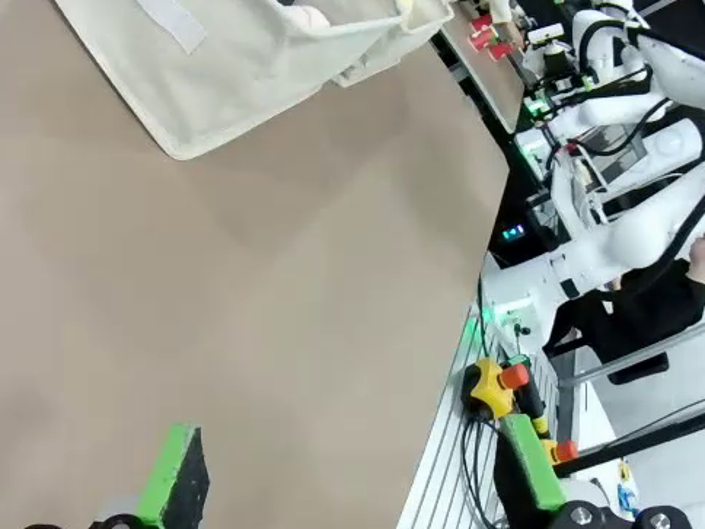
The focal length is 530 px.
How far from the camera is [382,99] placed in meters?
0.716

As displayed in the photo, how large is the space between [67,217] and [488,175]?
82.9 centimetres

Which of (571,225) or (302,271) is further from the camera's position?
(571,225)

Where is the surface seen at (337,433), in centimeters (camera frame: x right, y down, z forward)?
(-1.1, 12.4, 37.5)

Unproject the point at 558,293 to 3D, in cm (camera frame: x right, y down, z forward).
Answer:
(41.5, 5.6, 101.1)

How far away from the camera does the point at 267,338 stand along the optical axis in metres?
0.362

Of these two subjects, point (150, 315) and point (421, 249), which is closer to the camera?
point (150, 315)

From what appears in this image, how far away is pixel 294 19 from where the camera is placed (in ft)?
0.957

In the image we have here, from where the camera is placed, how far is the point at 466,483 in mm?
758

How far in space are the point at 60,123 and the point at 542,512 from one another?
331 millimetres

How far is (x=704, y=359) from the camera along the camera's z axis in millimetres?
2686

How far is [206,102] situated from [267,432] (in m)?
0.223

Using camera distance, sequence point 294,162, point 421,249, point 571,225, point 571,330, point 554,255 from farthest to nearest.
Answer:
point 571,330, point 571,225, point 554,255, point 421,249, point 294,162

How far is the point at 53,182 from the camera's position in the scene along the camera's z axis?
0.276 meters

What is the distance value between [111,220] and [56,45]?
0.472 feet

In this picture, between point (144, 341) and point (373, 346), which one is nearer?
point (144, 341)

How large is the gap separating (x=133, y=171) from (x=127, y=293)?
9.1 centimetres

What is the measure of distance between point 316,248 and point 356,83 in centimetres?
31.6

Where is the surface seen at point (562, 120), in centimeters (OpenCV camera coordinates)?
(83.8, -58.0, 195.0)

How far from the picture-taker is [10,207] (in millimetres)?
248

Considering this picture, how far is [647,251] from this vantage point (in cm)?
85.9

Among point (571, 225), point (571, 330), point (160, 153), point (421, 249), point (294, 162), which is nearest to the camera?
point (160, 153)

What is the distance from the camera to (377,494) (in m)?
0.379
